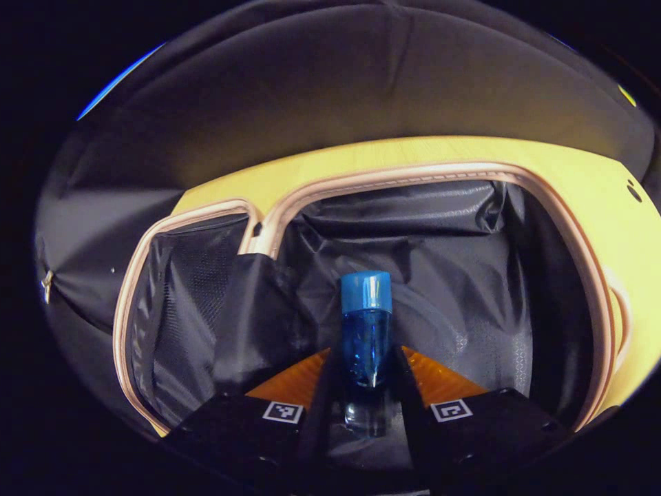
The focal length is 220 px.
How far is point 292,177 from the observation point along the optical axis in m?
0.309

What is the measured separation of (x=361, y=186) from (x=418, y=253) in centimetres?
8.0

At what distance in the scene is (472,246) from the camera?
0.535 feet

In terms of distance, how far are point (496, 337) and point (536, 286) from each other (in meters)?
0.055

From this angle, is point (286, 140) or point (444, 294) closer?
point (444, 294)

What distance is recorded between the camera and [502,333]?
0.378 ft

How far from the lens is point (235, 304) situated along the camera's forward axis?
133mm

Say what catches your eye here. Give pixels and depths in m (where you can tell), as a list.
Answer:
- blue bottle [365, 331]: 0.131 m
- pink-trimmed suitcase [405, 172]: 0.150 m
- handle [628, 318]

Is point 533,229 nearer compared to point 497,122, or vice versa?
point 533,229

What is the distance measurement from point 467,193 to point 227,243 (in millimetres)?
224

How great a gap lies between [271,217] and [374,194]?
0.085 meters

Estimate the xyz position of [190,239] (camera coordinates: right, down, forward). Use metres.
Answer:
(-0.168, -0.012, 0.225)

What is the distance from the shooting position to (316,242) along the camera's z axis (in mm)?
207

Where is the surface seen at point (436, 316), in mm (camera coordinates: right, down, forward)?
(78, 59, 144)

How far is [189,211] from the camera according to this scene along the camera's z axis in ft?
0.769

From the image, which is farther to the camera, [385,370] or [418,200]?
[418,200]

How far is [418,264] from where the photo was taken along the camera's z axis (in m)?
0.172

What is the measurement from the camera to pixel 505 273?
13.8 centimetres
